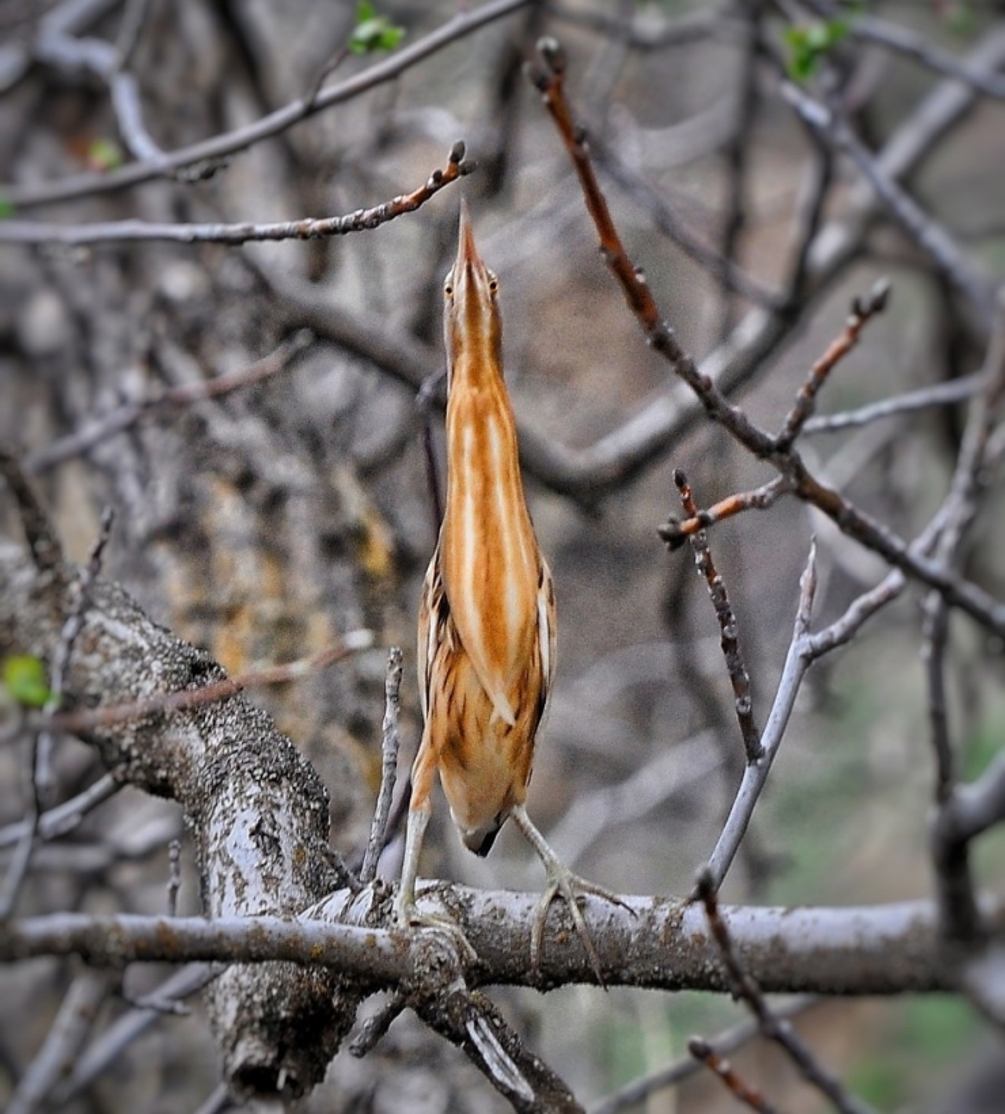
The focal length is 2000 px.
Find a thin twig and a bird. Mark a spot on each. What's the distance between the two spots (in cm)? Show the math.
Thin twig: pixel (769, 731), depth: about 81.0 cm
Bird: pixel (482, 613), depth: about 79.1 cm
Offset in the image plane: about 12.6 cm
Depth offset = 81.0 - 79.1 = 1.9 cm
Total distance = sqrt(offset in the image plane^2 + depth offset^2) = sqrt(12.6^2 + 1.9^2) = 12.7 cm
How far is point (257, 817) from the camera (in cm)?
84.2
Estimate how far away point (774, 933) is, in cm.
70.5
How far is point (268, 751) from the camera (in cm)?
85.2
